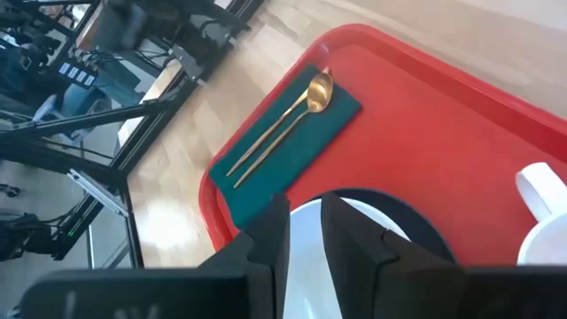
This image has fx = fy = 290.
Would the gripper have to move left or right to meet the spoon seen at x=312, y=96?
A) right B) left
A

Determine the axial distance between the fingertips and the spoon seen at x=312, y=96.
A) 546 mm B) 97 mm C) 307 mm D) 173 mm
C

